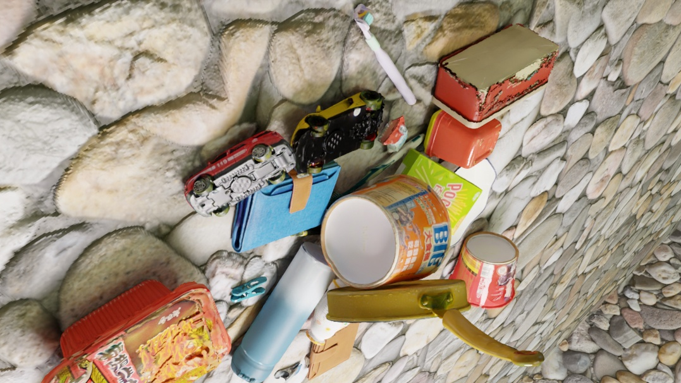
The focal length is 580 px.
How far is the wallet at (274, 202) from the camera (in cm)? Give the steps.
Edges: (233, 248), (340, 166)
Actual span ≈ 16.2 cm
Apparent span = √((340 - 233)² + (248 - 166)²) = 135 px
Distance from the camera = focal length · actual span / apparent span = 580 · 16.2 / 135 = 69.6 cm
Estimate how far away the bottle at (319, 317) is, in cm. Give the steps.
Edges: (345, 286), (311, 340)
Actual span ≈ 10.0 cm
Apparent span = √((345 - 311)² + (340 - 286)²) = 64 px
Distance from the camera = focal length · actual span / apparent span = 580 · 10.0 / 64 = 90.6 cm
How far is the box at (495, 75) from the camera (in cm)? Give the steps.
Edges: (438, 106), (547, 38)
Actual span ≈ 17.4 cm
Apparent span = √((547 - 438)² + (106 - 38)²) = 128 px
Distance from the camera = focal length · actual span / apparent span = 580 · 17.4 / 128 = 78.8 cm
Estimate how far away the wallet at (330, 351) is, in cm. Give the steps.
Edges: (358, 324), (308, 379)
Actual span ≈ 13.0 cm
Apparent span = √((358 - 308)² + (379 - 324)²) = 74 px
Distance from the camera = focal length · actual span / apparent span = 580 · 13.0 / 74 = 101.9 cm
